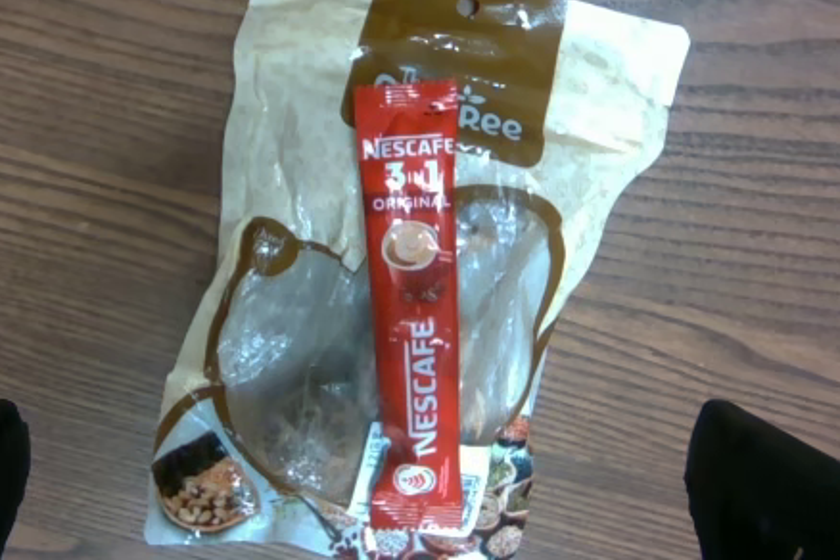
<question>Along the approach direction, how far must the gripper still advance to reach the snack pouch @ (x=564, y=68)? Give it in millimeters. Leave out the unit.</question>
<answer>148</answer>
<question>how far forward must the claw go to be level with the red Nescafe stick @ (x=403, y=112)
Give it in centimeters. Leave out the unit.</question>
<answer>12.4</answer>
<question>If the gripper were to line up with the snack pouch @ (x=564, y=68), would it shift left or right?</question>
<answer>right</answer>
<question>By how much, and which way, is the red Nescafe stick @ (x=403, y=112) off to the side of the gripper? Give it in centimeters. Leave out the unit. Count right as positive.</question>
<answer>+1.8</answer>
